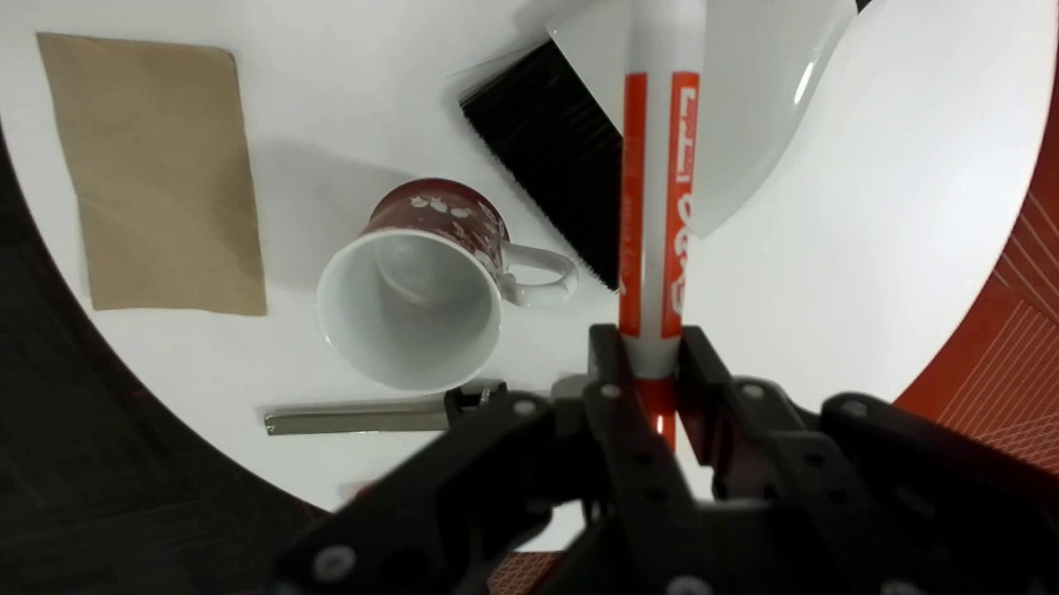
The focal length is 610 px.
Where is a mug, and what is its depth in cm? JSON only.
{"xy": [417, 282], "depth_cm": 37.3}
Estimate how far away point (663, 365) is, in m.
0.16
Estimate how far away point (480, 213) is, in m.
0.33
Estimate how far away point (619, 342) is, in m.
0.15
